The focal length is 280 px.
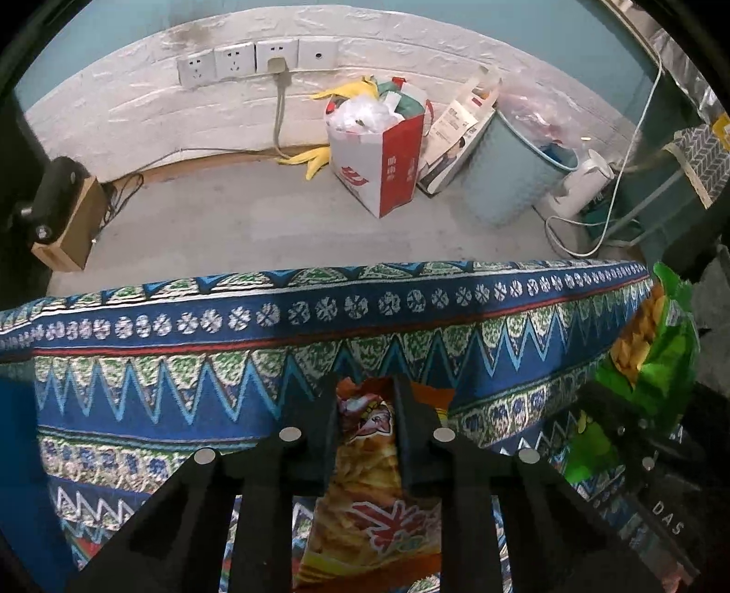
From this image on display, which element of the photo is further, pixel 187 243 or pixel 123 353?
pixel 187 243

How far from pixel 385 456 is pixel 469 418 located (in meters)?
0.084

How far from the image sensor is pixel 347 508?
75 mm

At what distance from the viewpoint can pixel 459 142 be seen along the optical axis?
545 millimetres

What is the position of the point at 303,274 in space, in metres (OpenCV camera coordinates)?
(-0.030, -0.011, 0.138)

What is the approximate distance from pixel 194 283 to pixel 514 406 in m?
0.198

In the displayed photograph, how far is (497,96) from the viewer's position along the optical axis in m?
0.443

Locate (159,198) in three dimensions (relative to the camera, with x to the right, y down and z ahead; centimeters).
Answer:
(-52.9, -25.9, 56.0)

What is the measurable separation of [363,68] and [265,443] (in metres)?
0.657

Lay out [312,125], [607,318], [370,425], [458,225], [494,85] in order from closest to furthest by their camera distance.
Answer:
1. [370,425]
2. [607,318]
3. [494,85]
4. [312,125]
5. [458,225]

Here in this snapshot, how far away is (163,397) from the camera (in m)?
0.111

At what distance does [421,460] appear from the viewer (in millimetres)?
70

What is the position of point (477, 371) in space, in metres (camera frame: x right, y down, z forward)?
(0.065, 0.043, 0.150)

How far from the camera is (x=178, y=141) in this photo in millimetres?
516

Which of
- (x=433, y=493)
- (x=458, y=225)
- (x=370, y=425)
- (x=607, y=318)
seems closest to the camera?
(x=433, y=493)

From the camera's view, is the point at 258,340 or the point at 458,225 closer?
the point at 258,340

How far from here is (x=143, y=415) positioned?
104 millimetres

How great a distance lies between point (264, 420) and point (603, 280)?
27.4 cm

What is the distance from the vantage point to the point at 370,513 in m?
0.073

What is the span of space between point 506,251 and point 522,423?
631 millimetres

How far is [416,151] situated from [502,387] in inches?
18.95

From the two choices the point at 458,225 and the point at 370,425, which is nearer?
the point at 370,425

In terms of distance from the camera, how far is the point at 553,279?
0.167m
